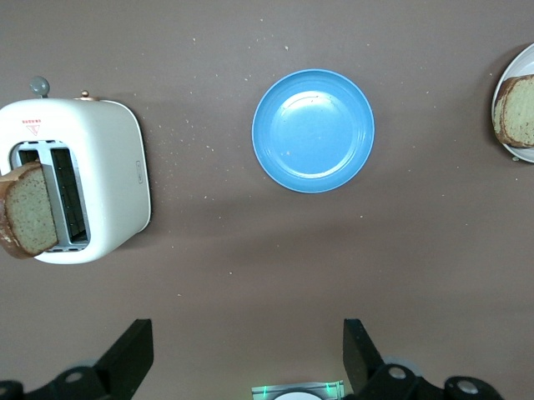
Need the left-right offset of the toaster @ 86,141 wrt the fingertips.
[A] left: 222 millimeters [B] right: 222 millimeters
[A] left: 222 millimeters
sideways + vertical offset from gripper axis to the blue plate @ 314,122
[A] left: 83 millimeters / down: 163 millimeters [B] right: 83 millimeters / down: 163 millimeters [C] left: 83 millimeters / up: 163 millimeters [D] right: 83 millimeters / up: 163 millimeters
[D] right: 83 millimeters / up: 163 millimeters
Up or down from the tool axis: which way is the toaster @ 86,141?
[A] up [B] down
[A] up
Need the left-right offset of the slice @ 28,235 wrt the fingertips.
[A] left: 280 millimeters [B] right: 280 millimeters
[A] left: 280 millimeters
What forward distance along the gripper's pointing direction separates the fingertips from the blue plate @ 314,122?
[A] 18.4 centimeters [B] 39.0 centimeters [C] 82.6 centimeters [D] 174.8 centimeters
[B] 39.0 centimeters
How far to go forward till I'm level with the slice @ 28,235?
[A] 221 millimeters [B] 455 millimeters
[A] 221 millimeters
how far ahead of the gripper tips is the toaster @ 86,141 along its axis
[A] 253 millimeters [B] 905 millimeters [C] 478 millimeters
[A] 253 millimeters
